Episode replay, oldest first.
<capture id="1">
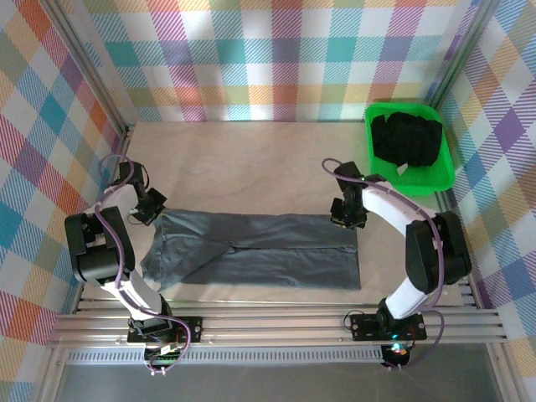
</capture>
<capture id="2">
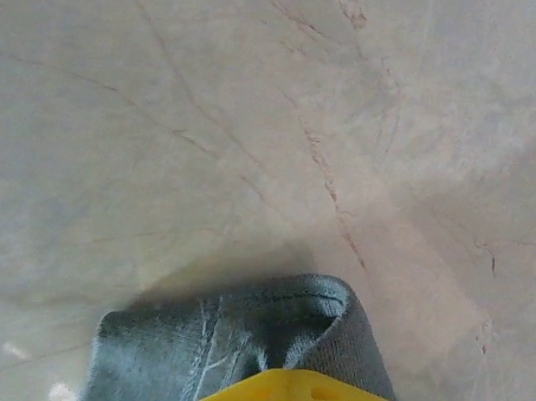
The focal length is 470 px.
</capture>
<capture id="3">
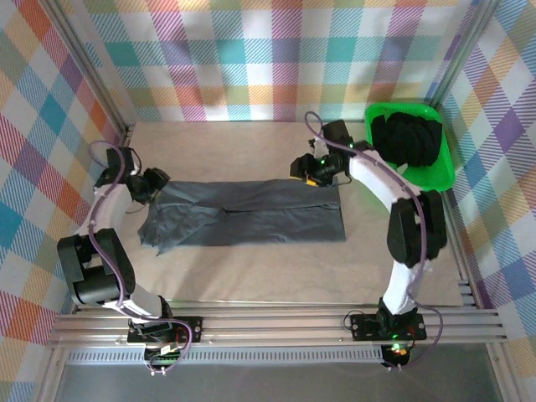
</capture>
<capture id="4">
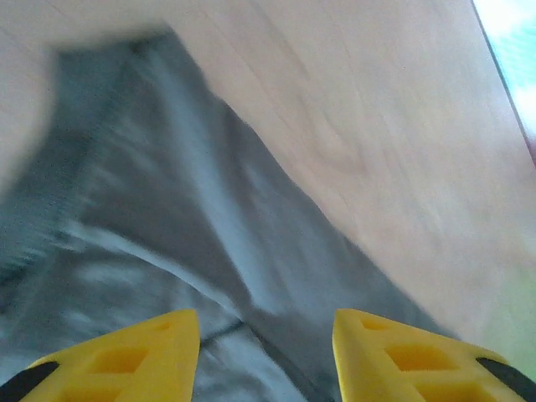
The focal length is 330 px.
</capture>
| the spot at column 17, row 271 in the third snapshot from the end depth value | 0.100 metres |
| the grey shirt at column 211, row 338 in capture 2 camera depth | 0.107 metres |
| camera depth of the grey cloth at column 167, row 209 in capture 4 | 0.187 metres |
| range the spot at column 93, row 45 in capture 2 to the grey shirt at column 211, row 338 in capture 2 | 0.067 metres |
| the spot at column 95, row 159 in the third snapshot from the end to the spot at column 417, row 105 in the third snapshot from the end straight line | 0.075 metres |
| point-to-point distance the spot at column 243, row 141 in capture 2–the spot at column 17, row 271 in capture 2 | 0.056 metres |
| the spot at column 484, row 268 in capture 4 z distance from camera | 0.414 metres |
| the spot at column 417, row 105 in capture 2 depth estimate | 0.112 metres |
